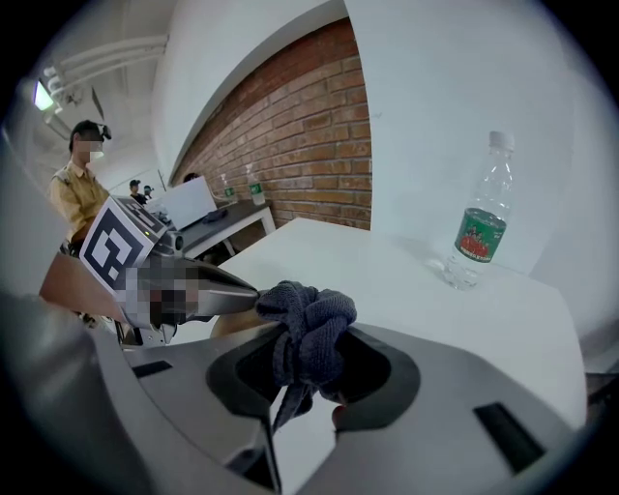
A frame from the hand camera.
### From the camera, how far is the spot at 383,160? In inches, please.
That's 10.2 in.

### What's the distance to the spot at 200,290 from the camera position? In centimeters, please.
Looks like 11.4 cm.

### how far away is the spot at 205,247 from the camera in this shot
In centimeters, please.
It's 60.2 cm away.

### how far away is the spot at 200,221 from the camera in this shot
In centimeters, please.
The spot at 200,221 sits about 76.4 cm away.

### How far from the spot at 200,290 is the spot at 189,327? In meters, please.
About 0.181 m apart.

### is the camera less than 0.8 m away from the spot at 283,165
Yes.

